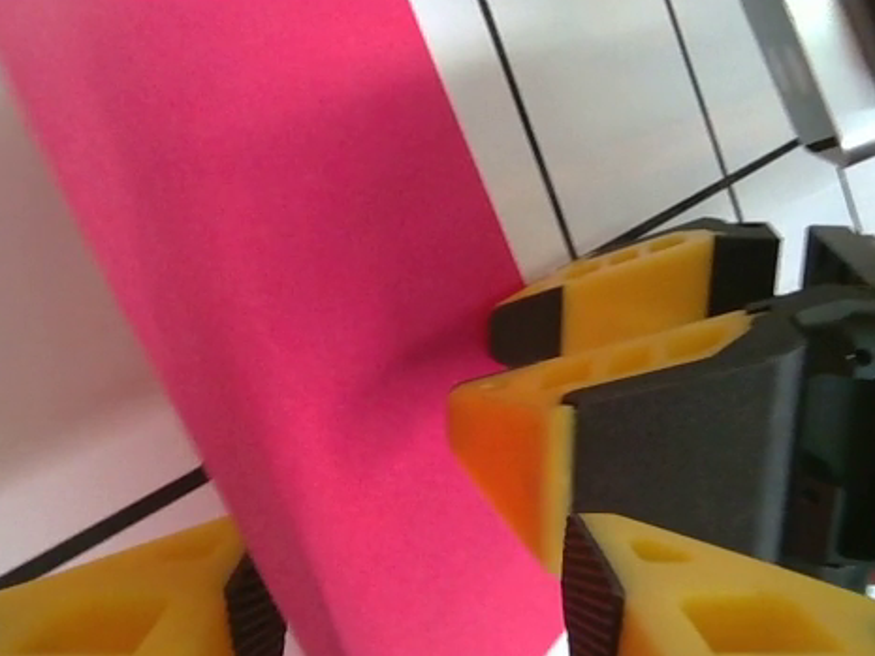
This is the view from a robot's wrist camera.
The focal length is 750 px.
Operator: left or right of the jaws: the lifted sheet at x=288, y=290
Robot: Pretty sure it's left.
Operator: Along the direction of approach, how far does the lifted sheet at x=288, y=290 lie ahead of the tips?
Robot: I'd say 83 millimeters.
